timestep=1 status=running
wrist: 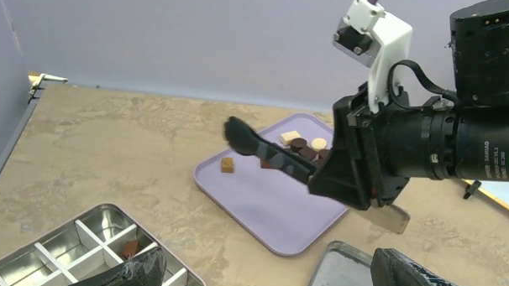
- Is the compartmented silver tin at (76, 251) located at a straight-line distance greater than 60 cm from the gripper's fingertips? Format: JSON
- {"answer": false}
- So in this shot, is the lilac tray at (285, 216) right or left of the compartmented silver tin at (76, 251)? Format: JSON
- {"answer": "right"}
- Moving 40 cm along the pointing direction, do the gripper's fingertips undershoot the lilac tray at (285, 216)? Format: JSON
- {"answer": false}
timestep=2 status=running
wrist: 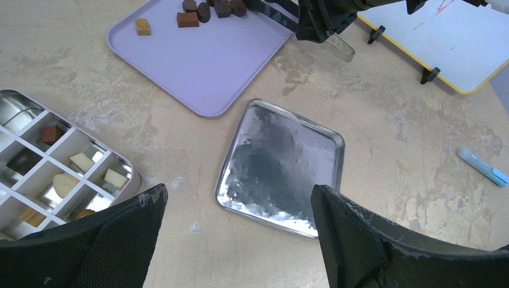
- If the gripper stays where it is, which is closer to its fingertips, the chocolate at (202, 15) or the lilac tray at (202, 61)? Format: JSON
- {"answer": "lilac tray"}
